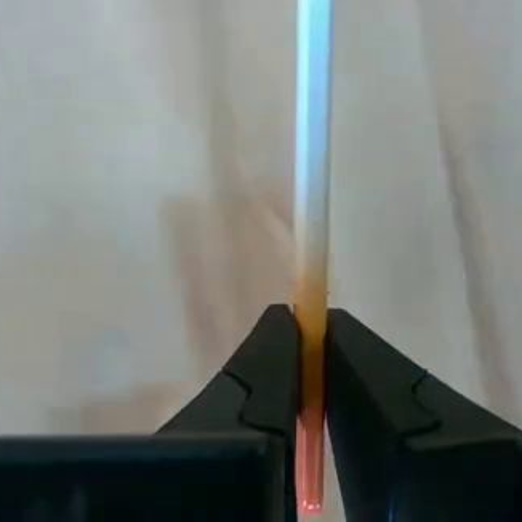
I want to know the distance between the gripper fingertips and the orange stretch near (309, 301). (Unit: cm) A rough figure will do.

2 cm.

